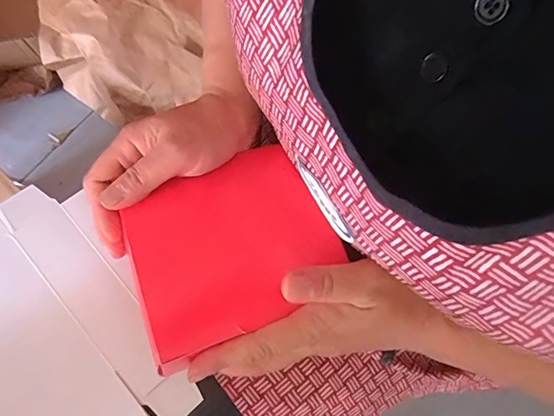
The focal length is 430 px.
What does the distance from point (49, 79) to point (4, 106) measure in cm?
9.6

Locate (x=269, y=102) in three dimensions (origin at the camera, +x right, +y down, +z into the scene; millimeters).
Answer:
(-4, -54, 223)

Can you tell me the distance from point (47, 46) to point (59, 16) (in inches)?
2.32

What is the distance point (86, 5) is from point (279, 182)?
0.560 m

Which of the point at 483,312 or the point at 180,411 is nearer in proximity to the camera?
the point at 483,312

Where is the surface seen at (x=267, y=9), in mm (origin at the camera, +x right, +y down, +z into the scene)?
(-4, -91, 201)

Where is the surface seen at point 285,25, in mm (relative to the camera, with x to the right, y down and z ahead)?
(4, -81, 193)

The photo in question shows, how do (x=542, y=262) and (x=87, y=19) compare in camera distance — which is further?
(x=87, y=19)

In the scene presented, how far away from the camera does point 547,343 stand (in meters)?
0.172

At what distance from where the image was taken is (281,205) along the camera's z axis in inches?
12.76

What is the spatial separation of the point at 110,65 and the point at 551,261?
0.685 meters

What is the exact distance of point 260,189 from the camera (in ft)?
1.065

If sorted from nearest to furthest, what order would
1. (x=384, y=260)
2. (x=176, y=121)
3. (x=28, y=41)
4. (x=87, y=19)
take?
(x=384, y=260) < (x=176, y=121) < (x=87, y=19) < (x=28, y=41)

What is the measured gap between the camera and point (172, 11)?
686 mm

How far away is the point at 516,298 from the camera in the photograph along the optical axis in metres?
0.166

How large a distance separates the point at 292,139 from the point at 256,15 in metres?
0.061

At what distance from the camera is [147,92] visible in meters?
0.689

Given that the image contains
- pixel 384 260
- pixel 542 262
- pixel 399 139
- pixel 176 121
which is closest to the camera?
pixel 542 262

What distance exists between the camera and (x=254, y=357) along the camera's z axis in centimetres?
24.8

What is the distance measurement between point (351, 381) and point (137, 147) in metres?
0.231

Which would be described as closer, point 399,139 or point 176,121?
point 399,139

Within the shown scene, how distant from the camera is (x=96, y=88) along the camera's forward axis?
812 mm

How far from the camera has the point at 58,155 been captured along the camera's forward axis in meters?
0.841
